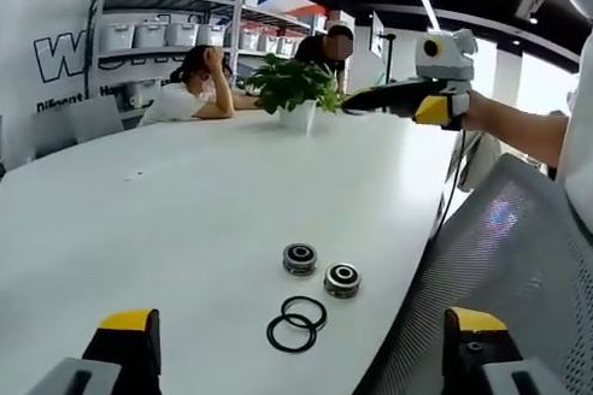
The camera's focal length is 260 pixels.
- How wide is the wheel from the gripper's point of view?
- 4.0 cm
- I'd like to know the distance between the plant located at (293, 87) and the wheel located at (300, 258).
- 76.1 cm
